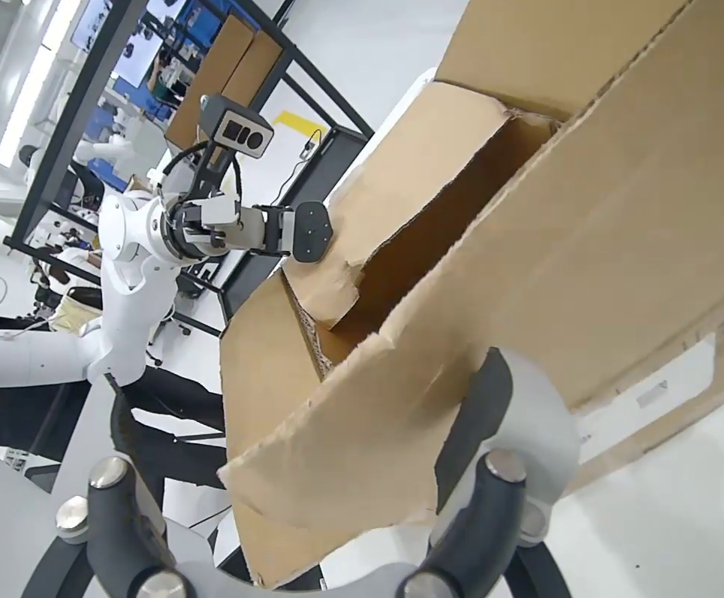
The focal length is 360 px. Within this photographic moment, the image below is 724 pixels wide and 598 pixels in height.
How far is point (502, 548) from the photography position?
6.4cm

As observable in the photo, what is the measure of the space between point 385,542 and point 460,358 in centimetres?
34.1

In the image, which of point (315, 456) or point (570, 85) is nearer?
point (315, 456)

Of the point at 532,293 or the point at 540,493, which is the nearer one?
the point at 540,493

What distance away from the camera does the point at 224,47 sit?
789 millimetres

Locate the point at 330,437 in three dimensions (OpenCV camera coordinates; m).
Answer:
(-0.010, 0.045, 0.112)

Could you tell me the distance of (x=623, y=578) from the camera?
0.24 m

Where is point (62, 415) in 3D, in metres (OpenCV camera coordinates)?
(-0.656, 0.255, 0.700)

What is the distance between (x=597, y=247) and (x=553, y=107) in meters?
0.18

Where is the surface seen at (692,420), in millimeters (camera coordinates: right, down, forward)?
(221, 81, 252)

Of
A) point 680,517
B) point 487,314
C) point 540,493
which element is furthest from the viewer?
point 680,517

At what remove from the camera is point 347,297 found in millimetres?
343

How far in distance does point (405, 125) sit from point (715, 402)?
0.32m

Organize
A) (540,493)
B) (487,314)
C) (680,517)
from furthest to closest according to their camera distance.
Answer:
(680,517) → (487,314) → (540,493)

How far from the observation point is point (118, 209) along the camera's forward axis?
395 mm

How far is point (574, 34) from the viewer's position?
0.797 feet

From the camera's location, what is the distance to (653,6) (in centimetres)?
20.6

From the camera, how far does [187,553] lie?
47.2cm

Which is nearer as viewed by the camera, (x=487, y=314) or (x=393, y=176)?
(x=487, y=314)

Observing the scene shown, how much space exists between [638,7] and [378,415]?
10.45 inches

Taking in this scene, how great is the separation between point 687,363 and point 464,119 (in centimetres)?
22.0

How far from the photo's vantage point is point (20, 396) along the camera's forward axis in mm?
623

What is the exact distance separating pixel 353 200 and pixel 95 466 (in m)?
0.33
